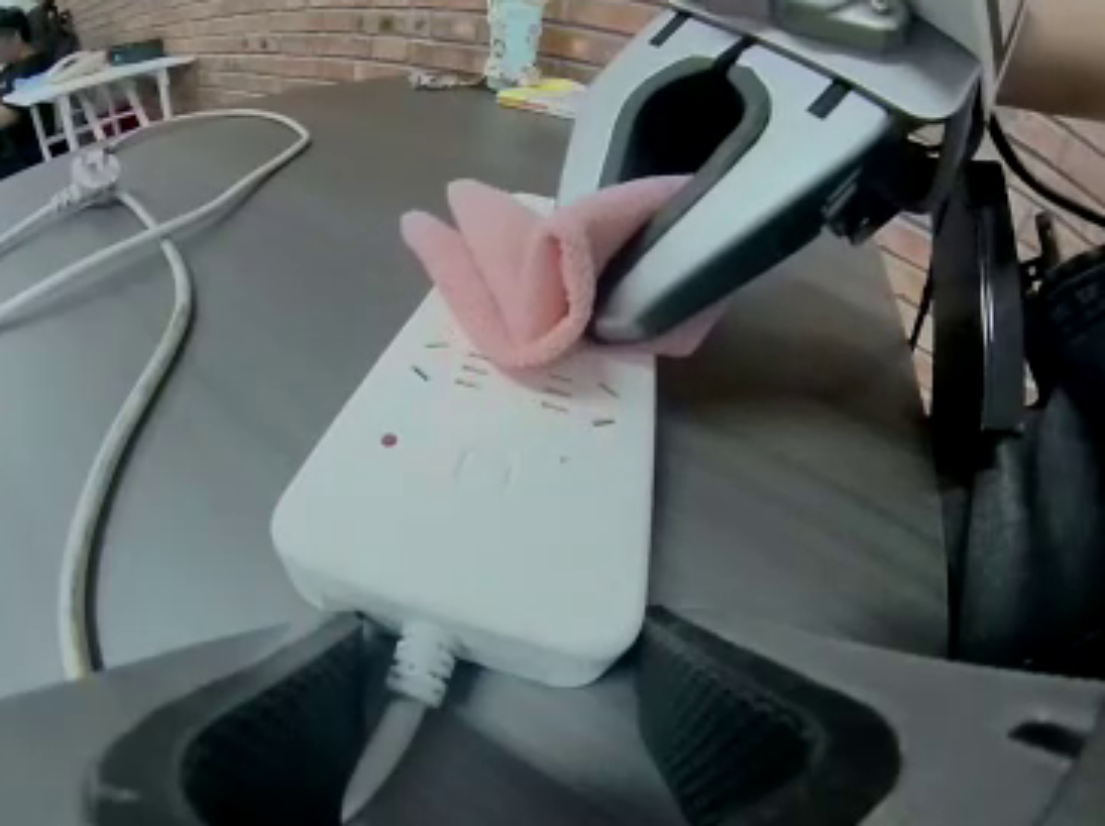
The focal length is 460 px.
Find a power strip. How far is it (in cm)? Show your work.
Position in the image: (482, 485)
Edges: (323, 437), (648, 534)
Apparent size = sqrt((648 - 323)^2 + (534 - 437)^2) = 339 px
Physical size ≈ 8.3 cm
Distance from the camera = focal length * physical size / apparent size = 460 * 8.3 / 339 = 11.3 cm
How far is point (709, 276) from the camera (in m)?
0.118
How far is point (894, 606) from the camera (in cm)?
11.6
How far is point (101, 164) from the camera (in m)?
0.256
